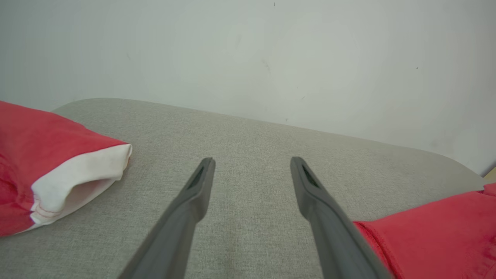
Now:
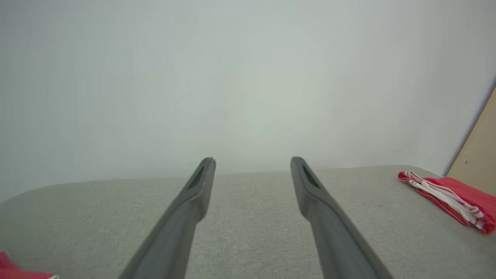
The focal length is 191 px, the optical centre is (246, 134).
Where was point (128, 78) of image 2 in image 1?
[185, 15]
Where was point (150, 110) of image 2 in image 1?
[200, 51]
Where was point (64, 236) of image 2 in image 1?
[128, 130]
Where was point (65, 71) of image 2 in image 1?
out of view
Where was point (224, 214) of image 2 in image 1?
[261, 143]
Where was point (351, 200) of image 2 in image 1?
[380, 160]
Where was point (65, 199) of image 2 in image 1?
[126, 108]
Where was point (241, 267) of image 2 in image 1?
[275, 179]
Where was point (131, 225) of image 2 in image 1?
[182, 134]
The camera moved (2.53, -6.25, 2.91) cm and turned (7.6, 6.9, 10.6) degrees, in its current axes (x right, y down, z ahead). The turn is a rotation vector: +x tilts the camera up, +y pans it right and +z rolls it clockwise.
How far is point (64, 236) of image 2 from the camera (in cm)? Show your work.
Same point in image 1: (128, 130)
Lens distortion: too large to triangulate
Depth ~ 22.9 cm
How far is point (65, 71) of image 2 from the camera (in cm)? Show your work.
Same point in image 1: out of view, so can't triangulate
Depth ~ 40.3 cm
